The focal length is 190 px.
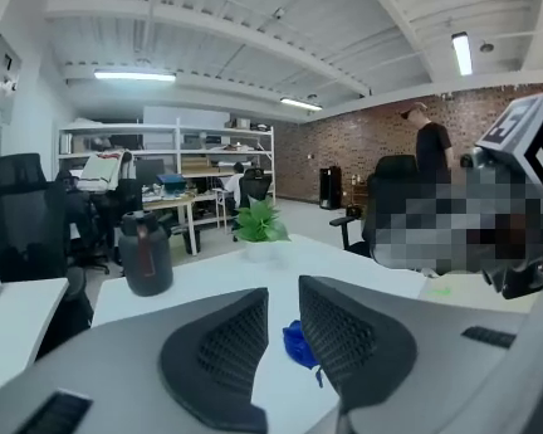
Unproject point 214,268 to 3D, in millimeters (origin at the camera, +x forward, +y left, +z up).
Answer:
(637, 194, -178)

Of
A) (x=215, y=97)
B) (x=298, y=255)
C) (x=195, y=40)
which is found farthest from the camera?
(x=215, y=97)

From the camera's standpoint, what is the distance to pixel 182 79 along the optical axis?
2680mm

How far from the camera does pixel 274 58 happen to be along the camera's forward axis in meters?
2.412

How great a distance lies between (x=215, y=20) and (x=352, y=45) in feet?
6.515

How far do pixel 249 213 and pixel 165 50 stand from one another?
3.060 meters

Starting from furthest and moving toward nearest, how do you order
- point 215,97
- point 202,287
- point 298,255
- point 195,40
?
point 215,97 > point 195,40 > point 298,255 > point 202,287

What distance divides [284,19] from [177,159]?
2598mm

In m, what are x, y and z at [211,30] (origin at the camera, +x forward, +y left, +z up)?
(1.488, 0.726, 2.073)

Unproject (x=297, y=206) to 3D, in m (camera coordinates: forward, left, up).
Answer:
(5.190, -0.711, 0.272)

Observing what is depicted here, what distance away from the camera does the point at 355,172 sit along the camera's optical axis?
431.9 centimetres

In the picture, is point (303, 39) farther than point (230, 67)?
No

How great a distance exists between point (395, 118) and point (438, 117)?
0.920 metres

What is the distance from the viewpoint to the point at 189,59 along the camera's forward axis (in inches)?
88.90

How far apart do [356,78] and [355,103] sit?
96.1 centimetres

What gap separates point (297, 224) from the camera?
12.166ft

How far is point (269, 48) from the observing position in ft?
6.301

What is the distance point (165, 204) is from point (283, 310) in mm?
2116

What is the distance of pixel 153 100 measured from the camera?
2.819 metres

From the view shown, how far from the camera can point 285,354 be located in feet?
1.048

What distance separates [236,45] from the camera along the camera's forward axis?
6.689 feet

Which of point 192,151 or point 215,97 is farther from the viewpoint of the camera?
point 215,97
